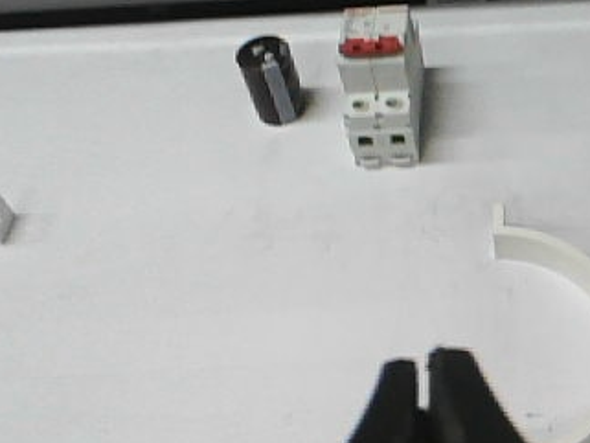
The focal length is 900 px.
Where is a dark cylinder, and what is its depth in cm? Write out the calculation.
Position in the image: (263, 57)
Edge pixels: (256, 37), (287, 122)
Size in pixels = sqrt((287 - 256)^2 + (122 - 37)^2) = 90 px
Real size: about 5.0 cm
Distance = focal length * real size / size in pixels = 900 * 5.0 / 90 = 50.0 cm
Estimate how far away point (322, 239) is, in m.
0.464
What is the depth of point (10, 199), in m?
0.508
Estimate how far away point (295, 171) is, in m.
0.497
